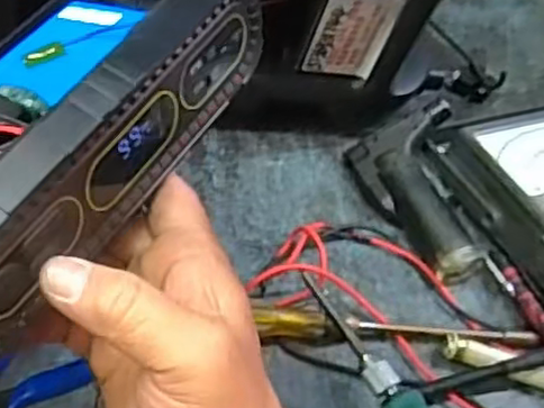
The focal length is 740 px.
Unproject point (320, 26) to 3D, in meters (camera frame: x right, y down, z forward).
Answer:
(0.027, -0.112, 0.484)

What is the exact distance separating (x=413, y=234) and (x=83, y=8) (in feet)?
0.841

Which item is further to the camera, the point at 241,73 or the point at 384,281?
the point at 384,281

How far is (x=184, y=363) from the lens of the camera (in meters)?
0.254

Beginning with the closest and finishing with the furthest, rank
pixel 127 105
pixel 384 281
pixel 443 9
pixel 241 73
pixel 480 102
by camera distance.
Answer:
1. pixel 127 105
2. pixel 241 73
3. pixel 384 281
4. pixel 480 102
5. pixel 443 9

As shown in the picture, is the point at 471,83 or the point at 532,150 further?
the point at 471,83

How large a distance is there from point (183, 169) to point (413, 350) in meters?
0.189

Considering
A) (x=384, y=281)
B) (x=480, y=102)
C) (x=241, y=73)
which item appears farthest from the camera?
(x=480, y=102)

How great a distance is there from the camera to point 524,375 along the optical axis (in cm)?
47.2

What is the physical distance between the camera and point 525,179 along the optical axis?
20.51 inches

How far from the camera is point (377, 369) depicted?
1.415 feet

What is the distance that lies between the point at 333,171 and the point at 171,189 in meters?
0.233

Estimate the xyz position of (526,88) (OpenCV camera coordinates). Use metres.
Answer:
(0.190, -0.093, 0.651)

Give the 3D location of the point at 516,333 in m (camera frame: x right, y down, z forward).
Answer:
(0.137, 0.076, 0.496)

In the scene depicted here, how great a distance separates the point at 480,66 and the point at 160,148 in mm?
386

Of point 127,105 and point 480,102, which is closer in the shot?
point 127,105

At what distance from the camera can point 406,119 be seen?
1.784ft

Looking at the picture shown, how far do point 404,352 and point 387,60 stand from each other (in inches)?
7.18

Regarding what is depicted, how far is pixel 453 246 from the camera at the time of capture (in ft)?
1.628

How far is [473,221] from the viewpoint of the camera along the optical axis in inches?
21.09

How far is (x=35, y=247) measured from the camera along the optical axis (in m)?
0.266

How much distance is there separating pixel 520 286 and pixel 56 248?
0.319 m

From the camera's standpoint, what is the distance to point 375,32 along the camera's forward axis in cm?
48.8
